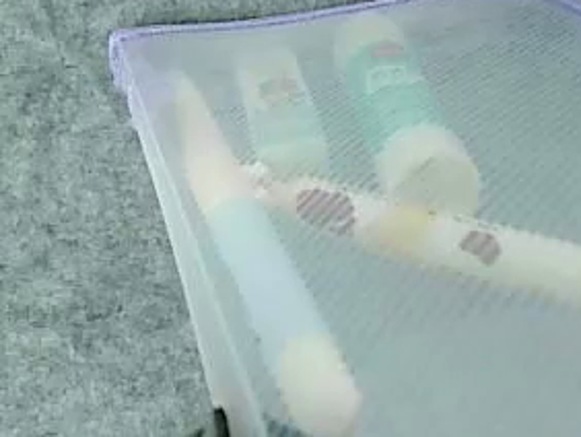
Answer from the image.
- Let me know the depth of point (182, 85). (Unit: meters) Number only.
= 0.226
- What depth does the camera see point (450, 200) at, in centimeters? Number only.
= 18.8
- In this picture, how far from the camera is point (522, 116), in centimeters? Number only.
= 20.8
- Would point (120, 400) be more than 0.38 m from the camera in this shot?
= No.
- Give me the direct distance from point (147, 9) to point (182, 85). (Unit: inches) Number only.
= 1.8
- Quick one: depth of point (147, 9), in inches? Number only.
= 10.3
